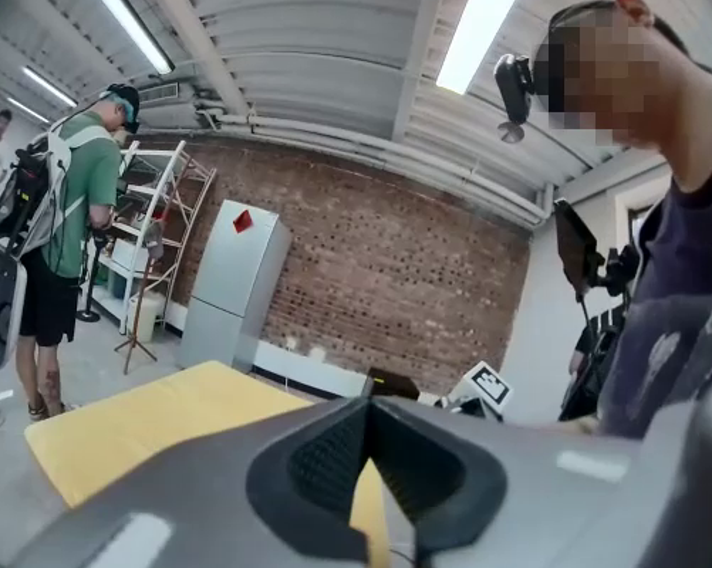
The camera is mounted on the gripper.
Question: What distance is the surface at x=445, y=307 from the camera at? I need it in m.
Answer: 2.09 metres

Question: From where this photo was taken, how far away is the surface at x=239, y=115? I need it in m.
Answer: 1.79 metres

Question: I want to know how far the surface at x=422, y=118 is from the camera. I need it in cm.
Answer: 166 centimetres

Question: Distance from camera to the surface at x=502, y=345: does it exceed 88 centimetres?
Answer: yes

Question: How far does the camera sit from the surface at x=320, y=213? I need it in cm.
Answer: 214 centimetres

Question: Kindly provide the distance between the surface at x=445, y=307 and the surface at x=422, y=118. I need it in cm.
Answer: 185 centimetres

